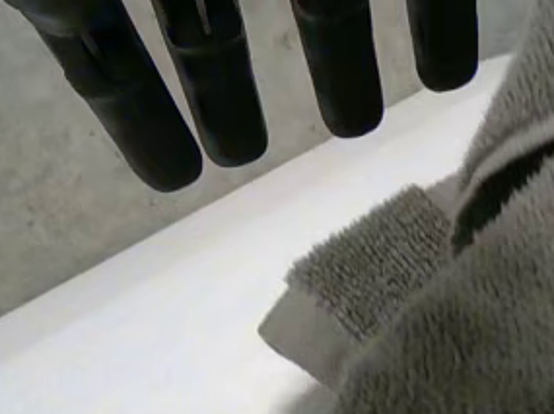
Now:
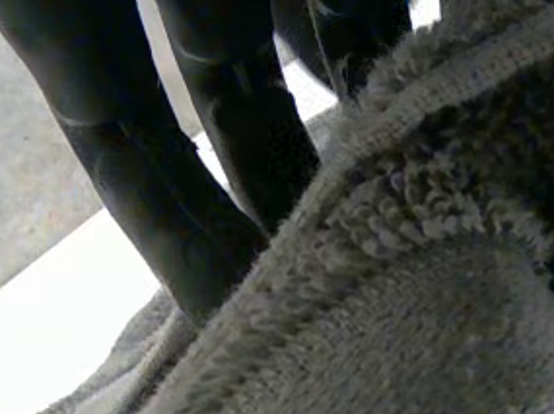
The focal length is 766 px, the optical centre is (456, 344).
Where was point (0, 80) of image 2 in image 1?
out of view
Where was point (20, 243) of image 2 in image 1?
out of view
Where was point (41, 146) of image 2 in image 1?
out of view
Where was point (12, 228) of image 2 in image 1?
out of view
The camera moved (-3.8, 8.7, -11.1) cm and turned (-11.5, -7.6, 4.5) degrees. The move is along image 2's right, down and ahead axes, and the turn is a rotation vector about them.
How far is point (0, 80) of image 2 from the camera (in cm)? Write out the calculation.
Same point in image 1: out of view, so can't triangulate
Estimated depth ≈ 66.2 cm
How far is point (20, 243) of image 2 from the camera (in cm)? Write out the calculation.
Same point in image 1: out of view, so can't triangulate
Estimated depth ≈ 69.9 cm
